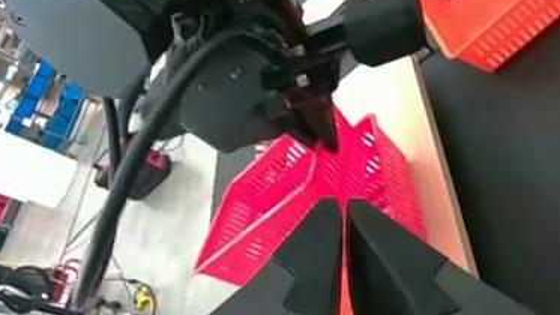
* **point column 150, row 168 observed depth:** 3615 mm
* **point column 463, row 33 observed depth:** 487 mm
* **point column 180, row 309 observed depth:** 2642 mm
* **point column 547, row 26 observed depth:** 412 mm
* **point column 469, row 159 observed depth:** 425 mm
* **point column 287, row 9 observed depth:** 275 mm
